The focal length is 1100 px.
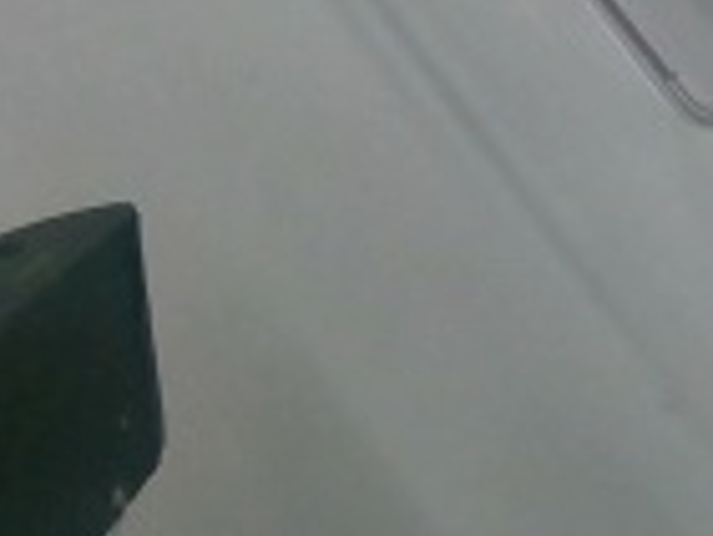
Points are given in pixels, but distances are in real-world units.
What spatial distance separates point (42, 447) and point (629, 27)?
0.455 ft

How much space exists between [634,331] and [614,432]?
0.65 inches

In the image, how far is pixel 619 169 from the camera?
6.99 inches

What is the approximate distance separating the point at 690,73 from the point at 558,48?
0.082 feet

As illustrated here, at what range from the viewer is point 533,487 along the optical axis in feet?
0.51

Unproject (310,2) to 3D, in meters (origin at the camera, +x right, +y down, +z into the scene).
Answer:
(-0.007, -0.042, 0.177)

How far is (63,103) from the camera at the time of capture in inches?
6.48

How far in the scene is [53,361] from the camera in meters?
0.08

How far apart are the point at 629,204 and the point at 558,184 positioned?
1.2 centimetres

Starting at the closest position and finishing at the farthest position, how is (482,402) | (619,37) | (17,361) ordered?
(17,361)
(482,402)
(619,37)

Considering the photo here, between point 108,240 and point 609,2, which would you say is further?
point 609,2

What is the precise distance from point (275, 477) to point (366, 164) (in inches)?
1.89

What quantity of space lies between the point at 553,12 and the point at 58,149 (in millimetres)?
82

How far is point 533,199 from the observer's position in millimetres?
173

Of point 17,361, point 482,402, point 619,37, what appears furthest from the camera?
point 619,37

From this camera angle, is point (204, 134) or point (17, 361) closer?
point (17, 361)

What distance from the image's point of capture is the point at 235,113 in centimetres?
16.9

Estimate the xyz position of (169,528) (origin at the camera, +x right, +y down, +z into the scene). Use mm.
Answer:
(-22, 32, 147)

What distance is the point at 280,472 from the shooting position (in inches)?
5.98

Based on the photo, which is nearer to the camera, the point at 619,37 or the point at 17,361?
the point at 17,361

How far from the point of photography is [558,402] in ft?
0.53

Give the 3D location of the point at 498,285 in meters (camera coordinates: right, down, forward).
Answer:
(0.022, 0.003, 0.167)

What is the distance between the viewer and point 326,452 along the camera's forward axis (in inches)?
6.05
